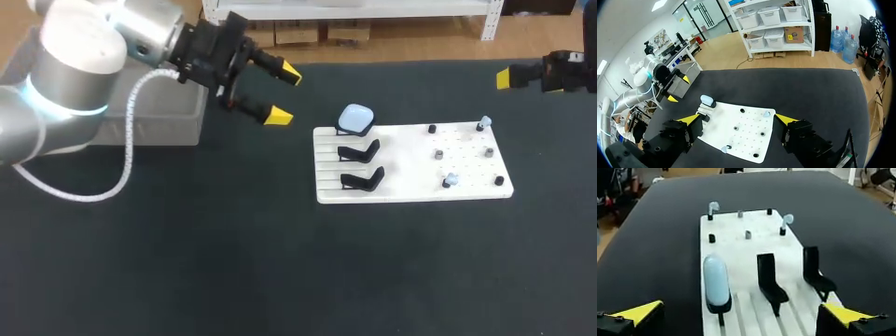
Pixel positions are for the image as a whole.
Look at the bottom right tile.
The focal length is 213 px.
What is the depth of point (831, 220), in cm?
41.7
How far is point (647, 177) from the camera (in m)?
2.653
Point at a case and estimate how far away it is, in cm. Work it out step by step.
Location: (717, 280)
Edges: (713, 253), (719, 314)
Span in pixels = sqrt((719 - 713)**2 + (314 - 253)**2) = 61 px
Actual span ~ 6.1 cm
Depth = focal length * actual span / span in pixels = 213 * 6.1 / 61 = 21.3 cm
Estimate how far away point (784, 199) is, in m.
0.521
